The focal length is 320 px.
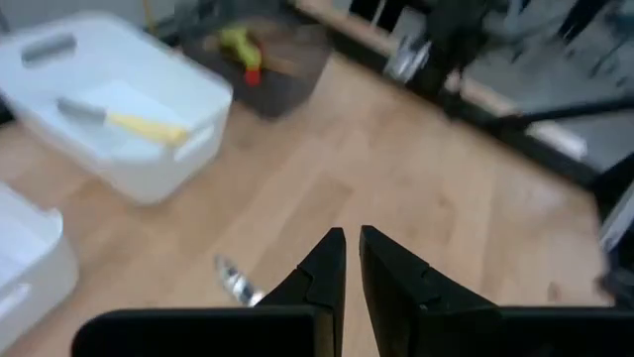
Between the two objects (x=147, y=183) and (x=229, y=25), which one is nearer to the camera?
(x=147, y=183)

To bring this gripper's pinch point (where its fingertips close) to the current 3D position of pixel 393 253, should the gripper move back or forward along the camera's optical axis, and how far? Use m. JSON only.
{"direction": "back", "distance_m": 0.027}

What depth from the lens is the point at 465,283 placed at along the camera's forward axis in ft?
1.22

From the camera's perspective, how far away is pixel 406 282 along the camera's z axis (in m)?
0.07

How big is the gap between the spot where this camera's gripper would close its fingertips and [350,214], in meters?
0.28

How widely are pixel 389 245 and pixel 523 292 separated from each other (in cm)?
39.7

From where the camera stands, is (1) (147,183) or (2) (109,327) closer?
(2) (109,327)

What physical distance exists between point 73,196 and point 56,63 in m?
0.15

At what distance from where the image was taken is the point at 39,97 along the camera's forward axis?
0.34 meters

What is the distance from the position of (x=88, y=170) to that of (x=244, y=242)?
0.17m

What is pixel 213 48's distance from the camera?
1.538 feet

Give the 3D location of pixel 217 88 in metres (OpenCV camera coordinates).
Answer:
(-0.108, -0.099, 0.340)

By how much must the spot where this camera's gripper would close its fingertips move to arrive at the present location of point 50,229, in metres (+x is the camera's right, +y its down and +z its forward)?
(-0.191, 0.013, 0.103)

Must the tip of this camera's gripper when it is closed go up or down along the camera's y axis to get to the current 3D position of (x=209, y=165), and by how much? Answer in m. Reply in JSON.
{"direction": "up", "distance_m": 0.039}

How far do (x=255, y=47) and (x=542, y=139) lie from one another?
55.1 centimetres

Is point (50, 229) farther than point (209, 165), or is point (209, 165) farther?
point (209, 165)

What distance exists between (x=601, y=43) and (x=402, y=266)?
493.8 cm

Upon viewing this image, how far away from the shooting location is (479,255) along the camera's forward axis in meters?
0.41

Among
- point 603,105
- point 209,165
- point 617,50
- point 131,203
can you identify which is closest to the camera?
point 131,203

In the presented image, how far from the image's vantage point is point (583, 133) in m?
2.46

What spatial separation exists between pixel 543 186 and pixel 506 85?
2.68m

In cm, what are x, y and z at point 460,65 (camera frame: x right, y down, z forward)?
(24.3, -20.0, 55.2)

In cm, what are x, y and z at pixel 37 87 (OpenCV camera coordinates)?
(-29.4, -9.8, 33.0)

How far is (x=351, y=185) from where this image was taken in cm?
41.7

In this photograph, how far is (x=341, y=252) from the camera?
8.4 centimetres

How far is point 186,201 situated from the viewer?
0.34 meters

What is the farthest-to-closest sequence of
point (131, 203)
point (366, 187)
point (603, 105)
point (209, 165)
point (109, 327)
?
1. point (603, 105)
2. point (366, 187)
3. point (209, 165)
4. point (131, 203)
5. point (109, 327)
